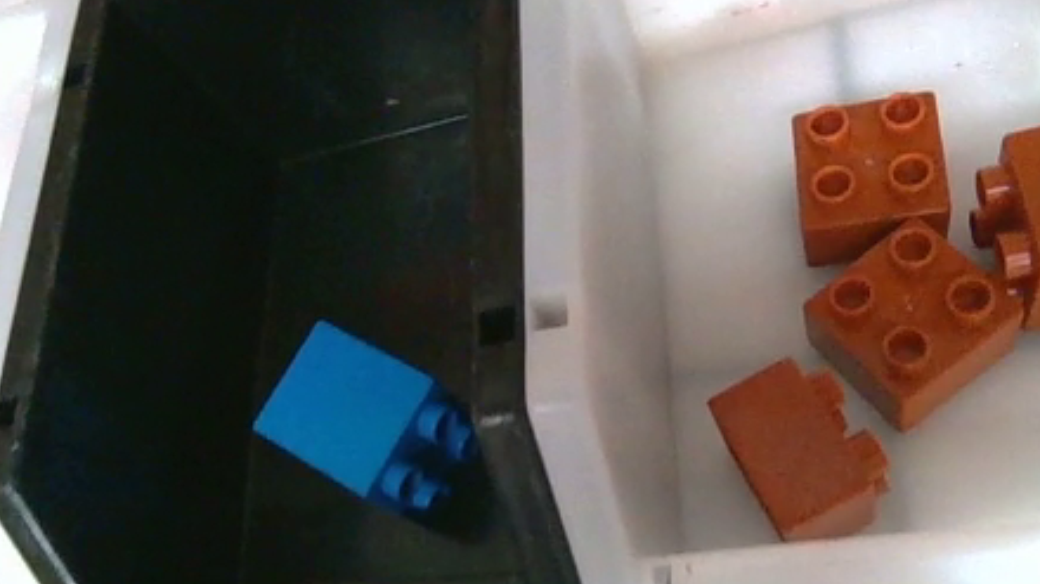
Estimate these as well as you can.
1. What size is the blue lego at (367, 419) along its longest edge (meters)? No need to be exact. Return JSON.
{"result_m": 0.05}
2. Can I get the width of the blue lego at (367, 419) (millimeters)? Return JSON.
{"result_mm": 31}
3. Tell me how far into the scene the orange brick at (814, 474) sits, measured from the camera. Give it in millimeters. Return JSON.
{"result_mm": 180}
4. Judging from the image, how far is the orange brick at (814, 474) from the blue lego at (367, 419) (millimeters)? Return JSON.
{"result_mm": 100}
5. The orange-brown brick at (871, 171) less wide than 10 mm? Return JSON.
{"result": false}
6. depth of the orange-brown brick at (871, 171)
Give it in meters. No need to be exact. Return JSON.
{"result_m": 0.21}
